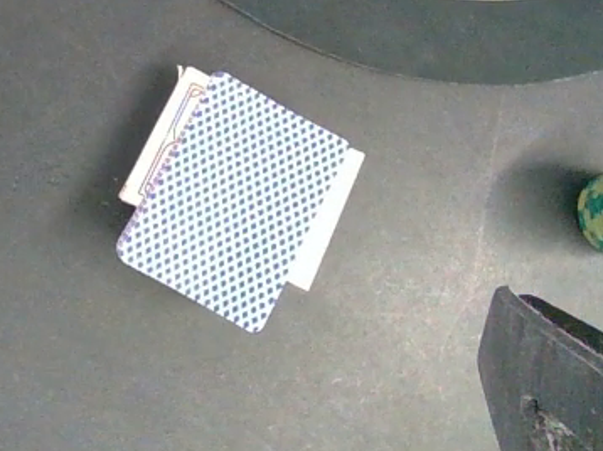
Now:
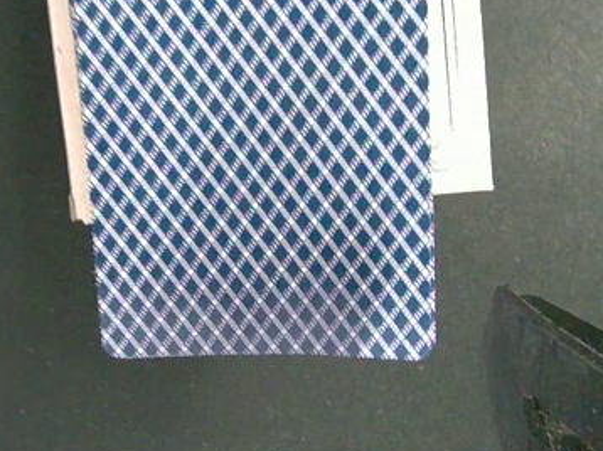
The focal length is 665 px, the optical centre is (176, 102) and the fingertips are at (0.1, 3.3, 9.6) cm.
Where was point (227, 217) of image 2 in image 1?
[201, 238]
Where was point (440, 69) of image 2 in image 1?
[314, 228]
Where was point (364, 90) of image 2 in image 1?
[284, 219]
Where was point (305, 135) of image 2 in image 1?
[251, 223]
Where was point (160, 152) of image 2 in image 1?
[191, 195]
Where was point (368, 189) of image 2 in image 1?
[263, 260]
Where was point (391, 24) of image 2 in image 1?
[308, 199]
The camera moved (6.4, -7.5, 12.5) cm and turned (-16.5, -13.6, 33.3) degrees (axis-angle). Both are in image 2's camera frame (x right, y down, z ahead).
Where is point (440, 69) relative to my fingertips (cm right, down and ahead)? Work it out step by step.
Same point in image 1: (314, 228)
Lens distortion: small
With the camera's turn undone = (314, 228) rotated by (16.5, 13.6, -33.3) degrees = (479, -107)
Parallax in y = -107 − 69 = -176 px
Pixels from centre = -107 − 102 = -209 px
Depth = (focal length × move down − pixels from centre × move ahead) / parallax = (665 × (-7.5) − (-209) × 12.5) / (-176) = (-4987.5 − (-2612.5)) / (-176) = -2375 / (-176) = 13.5 cm
Right of the camera = (x − centre x) × depth / focal length = (440 − 176) × 13.5 / 665 = 5.4 cm
Down from the camera = (y − centre y) × depth / focal length = (69 − 102) × 13.5 / 665 = -0.7 cm
From the fingertips = (right, down, depth) − fingertips = (5.4, -0.7, 13.5) − (0.1, 3.3, 9.6) = (5.3, -4.0, 3.9) cm
Between the fingers? no
